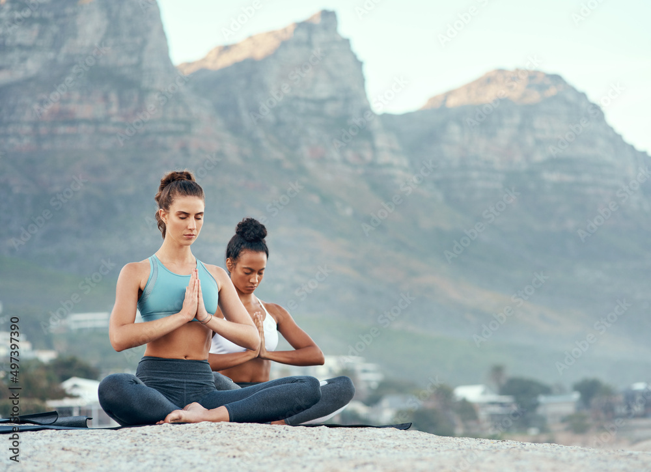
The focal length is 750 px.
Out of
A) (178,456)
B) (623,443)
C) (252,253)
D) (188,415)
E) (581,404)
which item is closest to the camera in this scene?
(178,456)

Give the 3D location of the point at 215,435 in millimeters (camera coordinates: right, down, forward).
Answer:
(-653, 1185, 4477)

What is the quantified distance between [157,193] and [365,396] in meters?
70.6

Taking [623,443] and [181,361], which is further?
[623,443]

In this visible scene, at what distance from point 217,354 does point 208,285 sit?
1.18 metres

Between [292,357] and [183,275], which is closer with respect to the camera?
[183,275]

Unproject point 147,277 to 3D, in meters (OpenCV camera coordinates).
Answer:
(-1.16, 0.27, 4.91)

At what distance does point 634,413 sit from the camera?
215ft

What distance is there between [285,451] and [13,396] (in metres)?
1.74

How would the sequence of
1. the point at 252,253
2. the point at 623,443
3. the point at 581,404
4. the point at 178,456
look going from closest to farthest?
the point at 178,456
the point at 252,253
the point at 623,443
the point at 581,404

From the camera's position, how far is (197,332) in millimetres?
5031

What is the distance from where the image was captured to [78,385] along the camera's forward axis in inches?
1516

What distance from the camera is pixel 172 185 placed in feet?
16.7

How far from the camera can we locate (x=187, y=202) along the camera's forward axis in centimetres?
500

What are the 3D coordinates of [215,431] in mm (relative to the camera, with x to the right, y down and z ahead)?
(-670, 1186, 4570)

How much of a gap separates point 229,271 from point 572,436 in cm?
5738

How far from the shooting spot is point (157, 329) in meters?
4.65

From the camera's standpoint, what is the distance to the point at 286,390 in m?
5.18

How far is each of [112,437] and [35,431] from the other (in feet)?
2.08

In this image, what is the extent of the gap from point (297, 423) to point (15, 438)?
186 cm

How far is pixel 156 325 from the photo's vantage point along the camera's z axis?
15.3 ft

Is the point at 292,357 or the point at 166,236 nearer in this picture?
the point at 166,236

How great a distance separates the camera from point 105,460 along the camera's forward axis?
398 cm
